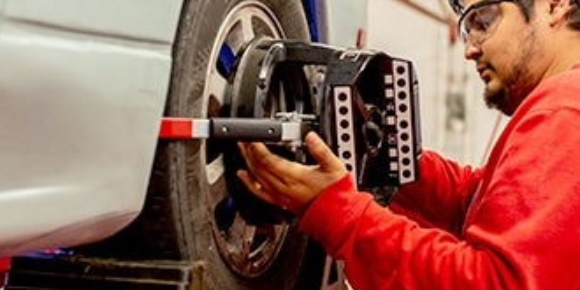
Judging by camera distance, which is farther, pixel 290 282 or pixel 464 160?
pixel 464 160

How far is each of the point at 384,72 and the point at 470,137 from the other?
39.9 ft

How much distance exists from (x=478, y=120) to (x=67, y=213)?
42.3 feet

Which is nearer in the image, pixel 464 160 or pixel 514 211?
pixel 514 211

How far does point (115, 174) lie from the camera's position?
140 cm

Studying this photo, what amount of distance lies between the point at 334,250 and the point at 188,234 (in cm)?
24

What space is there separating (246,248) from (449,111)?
12.2 meters

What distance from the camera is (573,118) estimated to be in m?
1.60

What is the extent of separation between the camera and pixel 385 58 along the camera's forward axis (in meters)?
1.93

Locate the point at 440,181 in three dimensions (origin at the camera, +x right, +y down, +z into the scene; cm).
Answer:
(33, 8, 221)

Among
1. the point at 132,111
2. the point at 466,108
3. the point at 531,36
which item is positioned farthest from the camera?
the point at 466,108

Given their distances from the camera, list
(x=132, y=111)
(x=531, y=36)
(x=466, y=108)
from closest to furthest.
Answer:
(x=132, y=111) < (x=531, y=36) < (x=466, y=108)

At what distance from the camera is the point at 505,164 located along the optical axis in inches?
63.8

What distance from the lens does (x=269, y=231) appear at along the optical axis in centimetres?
202

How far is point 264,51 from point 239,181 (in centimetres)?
24

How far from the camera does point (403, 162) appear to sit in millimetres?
2030

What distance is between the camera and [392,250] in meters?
1.59

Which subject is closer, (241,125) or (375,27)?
(241,125)

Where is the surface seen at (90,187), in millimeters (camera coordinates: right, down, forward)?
(-270, 57, 1361)

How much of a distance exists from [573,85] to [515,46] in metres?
0.21

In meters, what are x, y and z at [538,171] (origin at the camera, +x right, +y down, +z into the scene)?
(0.39, 0.04, 1.57)

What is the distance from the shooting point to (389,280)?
5.25 feet

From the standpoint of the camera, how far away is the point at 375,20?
14411 mm
